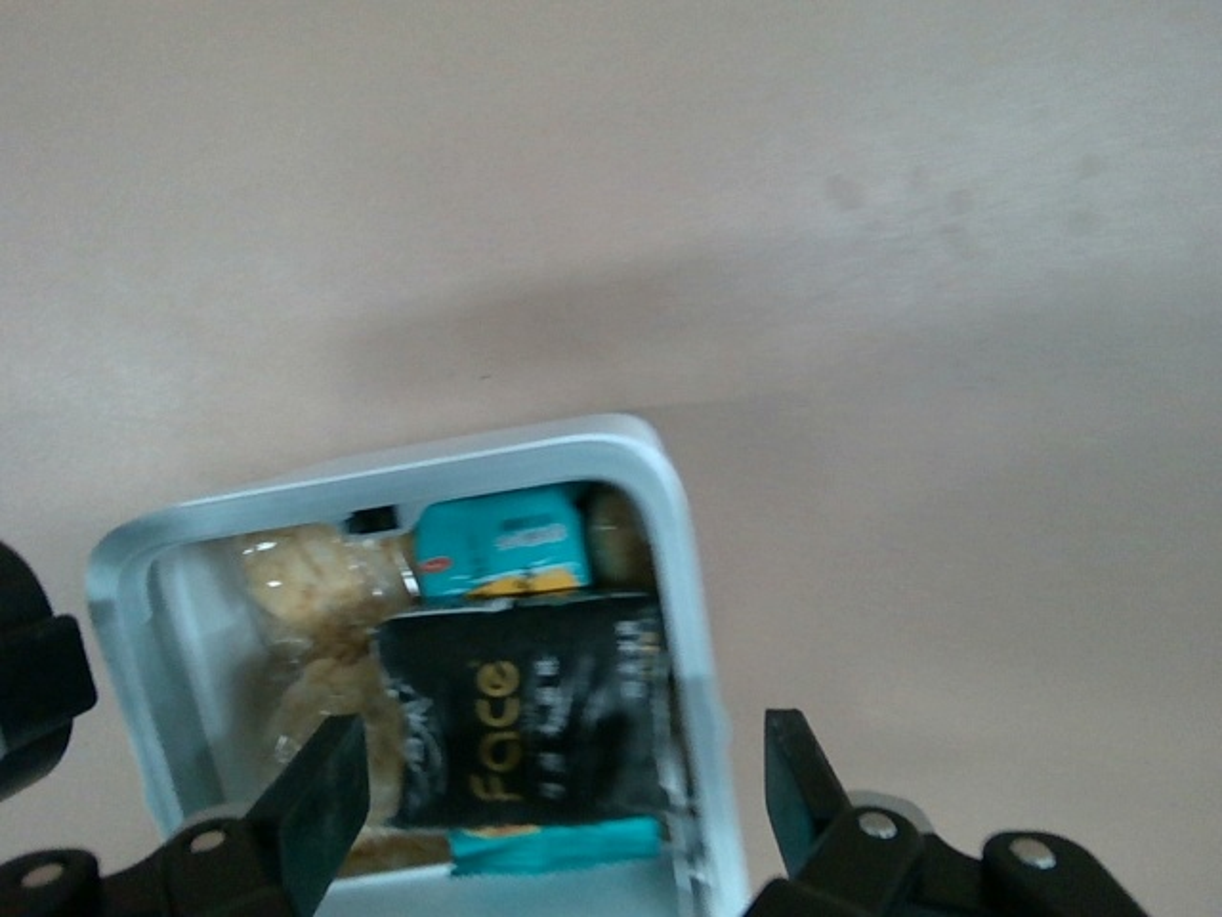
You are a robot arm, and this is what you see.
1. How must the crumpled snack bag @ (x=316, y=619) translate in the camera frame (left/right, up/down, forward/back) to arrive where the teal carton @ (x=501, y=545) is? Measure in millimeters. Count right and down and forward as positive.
[58, -24, -13]
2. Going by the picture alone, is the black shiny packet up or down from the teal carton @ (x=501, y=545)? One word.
down
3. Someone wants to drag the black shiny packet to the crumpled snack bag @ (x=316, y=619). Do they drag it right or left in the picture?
left
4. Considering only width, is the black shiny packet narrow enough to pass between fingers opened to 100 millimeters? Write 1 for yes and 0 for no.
1
